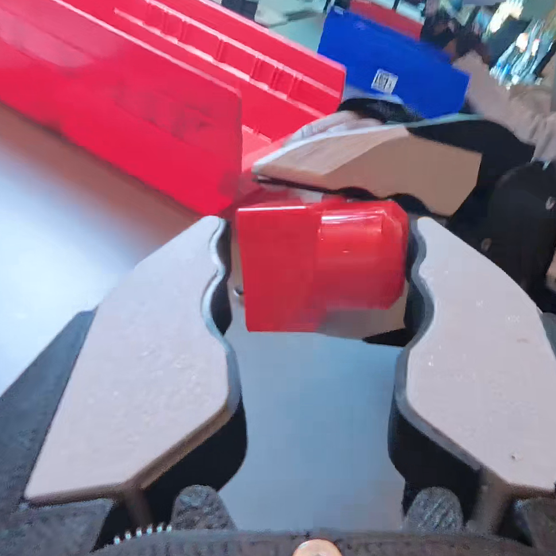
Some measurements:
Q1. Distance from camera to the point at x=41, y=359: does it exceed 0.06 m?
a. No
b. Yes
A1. b. Yes

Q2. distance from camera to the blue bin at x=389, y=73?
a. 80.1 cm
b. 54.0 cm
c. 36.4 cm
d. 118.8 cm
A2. a. 80.1 cm

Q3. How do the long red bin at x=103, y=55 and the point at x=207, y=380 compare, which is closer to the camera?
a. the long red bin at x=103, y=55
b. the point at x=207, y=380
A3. b. the point at x=207, y=380

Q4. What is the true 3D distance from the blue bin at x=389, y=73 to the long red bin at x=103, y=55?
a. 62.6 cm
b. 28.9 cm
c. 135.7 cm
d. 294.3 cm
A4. a. 62.6 cm

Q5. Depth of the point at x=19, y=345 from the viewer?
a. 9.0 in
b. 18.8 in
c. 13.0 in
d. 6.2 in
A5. a. 9.0 in

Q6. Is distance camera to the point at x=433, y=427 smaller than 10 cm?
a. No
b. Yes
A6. b. Yes

